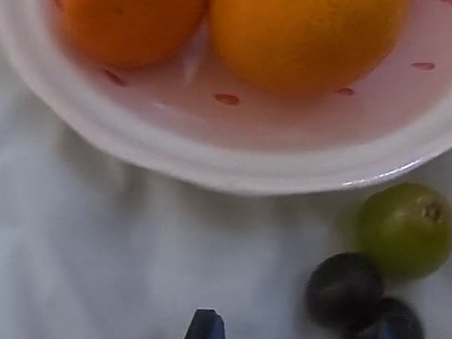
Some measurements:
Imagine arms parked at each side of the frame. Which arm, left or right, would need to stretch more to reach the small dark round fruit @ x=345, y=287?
left

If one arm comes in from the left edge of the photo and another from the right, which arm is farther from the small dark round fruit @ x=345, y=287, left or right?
left

